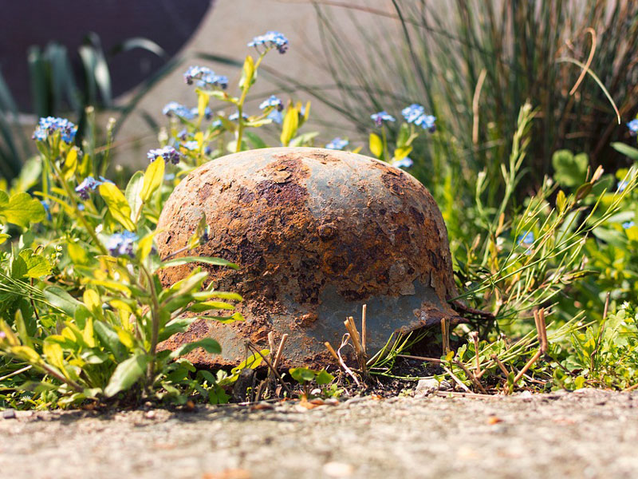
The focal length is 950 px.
The span of the rusty helmet located at x=310, y=248 from edge to edge is 25.3 cm.
From one end to the other, the green leaf located at x=198, y=260 is roughly 5.8 cm.
